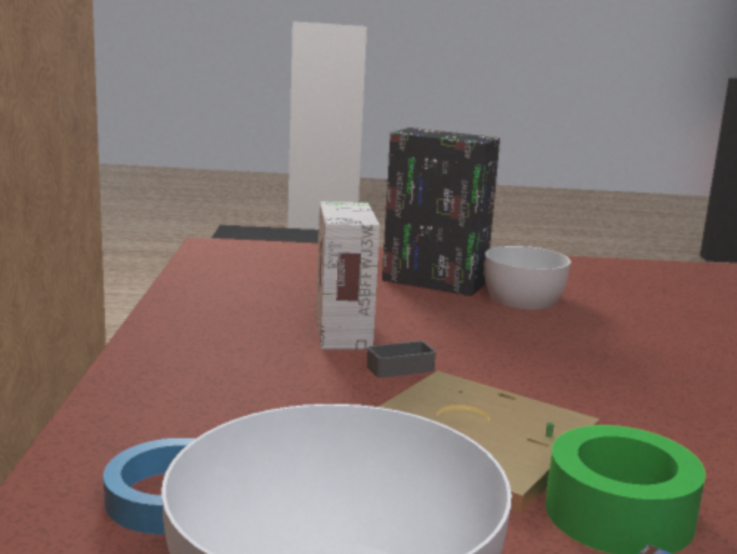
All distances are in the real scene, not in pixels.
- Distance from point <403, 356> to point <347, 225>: 0.15 m
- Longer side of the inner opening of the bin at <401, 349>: 0.06 m
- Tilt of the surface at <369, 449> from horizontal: 78°
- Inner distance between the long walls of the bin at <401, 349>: 0.03 m
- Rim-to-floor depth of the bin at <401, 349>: 0.02 m
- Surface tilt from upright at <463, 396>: 90°
